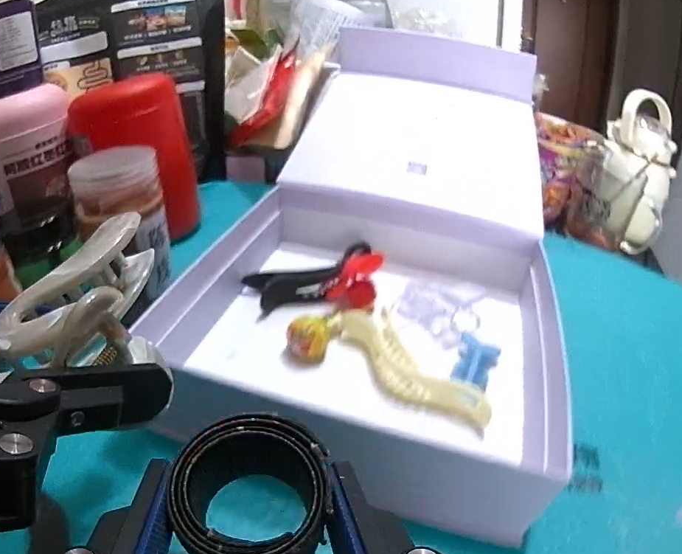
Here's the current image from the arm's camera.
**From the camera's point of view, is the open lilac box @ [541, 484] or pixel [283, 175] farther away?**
pixel [283, 175]

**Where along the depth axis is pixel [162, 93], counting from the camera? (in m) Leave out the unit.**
0.340

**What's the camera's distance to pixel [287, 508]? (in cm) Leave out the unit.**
19.5

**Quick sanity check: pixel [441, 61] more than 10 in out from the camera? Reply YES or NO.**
YES

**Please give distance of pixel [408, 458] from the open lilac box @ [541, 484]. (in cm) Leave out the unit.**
6.0

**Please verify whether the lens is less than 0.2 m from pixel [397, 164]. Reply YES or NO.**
NO

